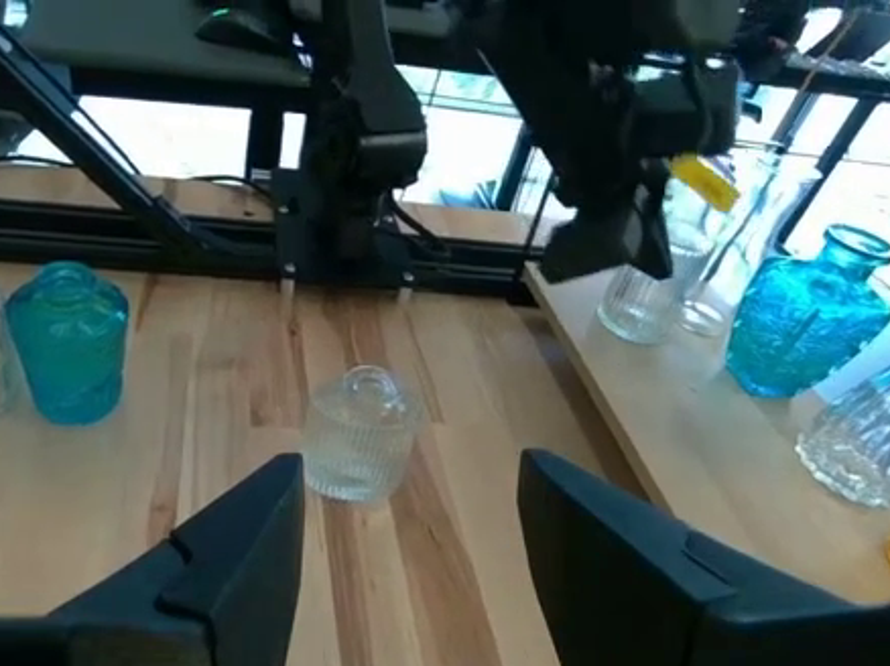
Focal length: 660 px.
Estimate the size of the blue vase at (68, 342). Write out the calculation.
Physical size ≈ 10.3 cm
Opposite edges: (68, 262), (68, 423)
Size in the image = 423 - 262 = 161 px
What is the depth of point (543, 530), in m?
0.09
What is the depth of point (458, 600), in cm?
37.9
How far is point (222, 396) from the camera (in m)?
0.47
